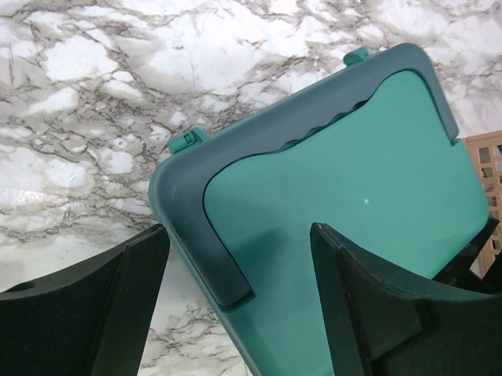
Looking at the gripper, is the lid at pixel [358, 154] off to its left or its right?
Answer:
Confirmed: right.
How much more forward travel do the fingers need to be level with the lid at pixel [358, 154]?
Answer:
5.4 centimetres in the pointing direction.
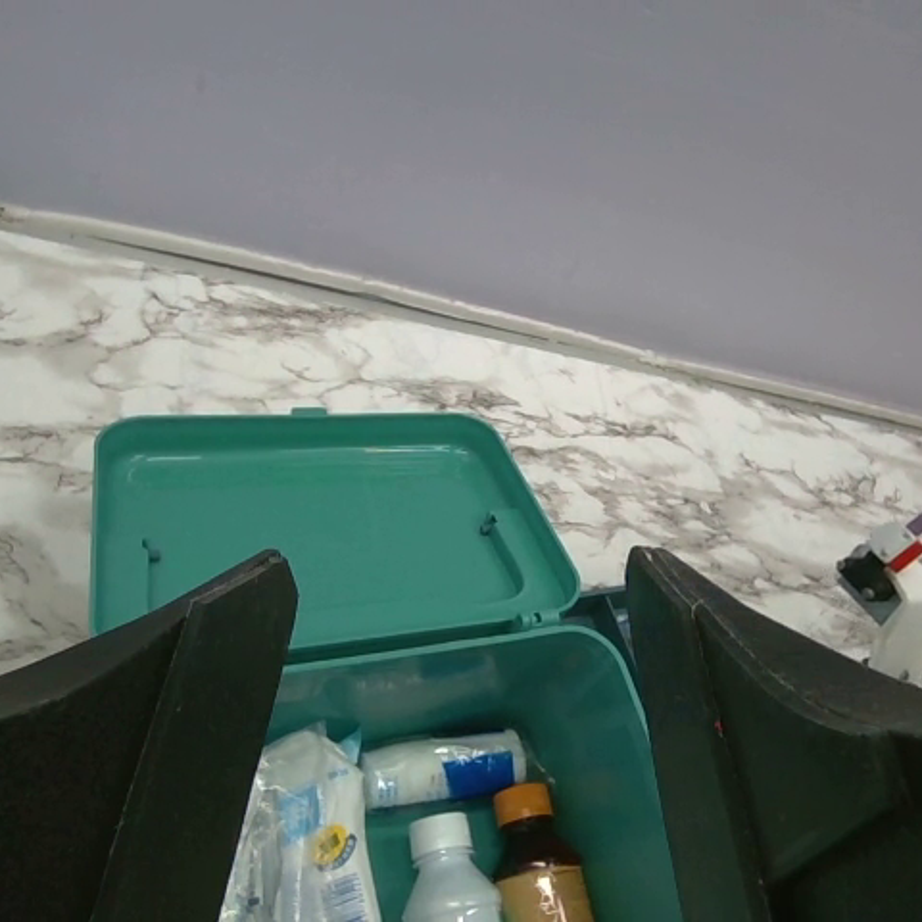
Looking at the gripper, is the white bottle at pixel [452, 892] off to its left or its right?
Answer:
Confirmed: left.
How much more forward travel do the fingers need to be level with the orange cap at pixel [519, 801]?
Answer:
3.2 centimetres in the pointing direction.
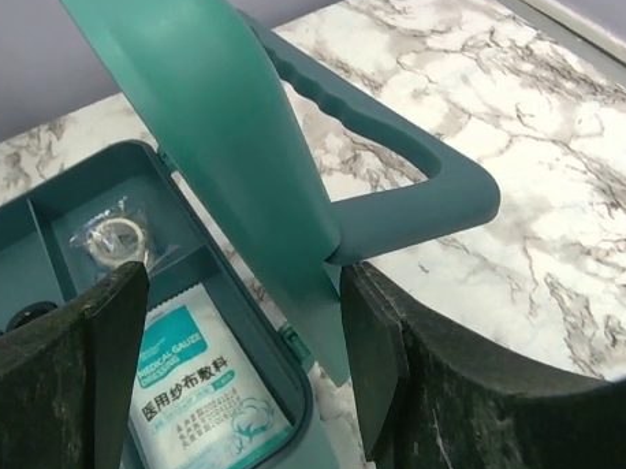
Looking at the gripper, is the white pack at pixel [205, 416] off to its left or its right?
Answer:
Confirmed: left.
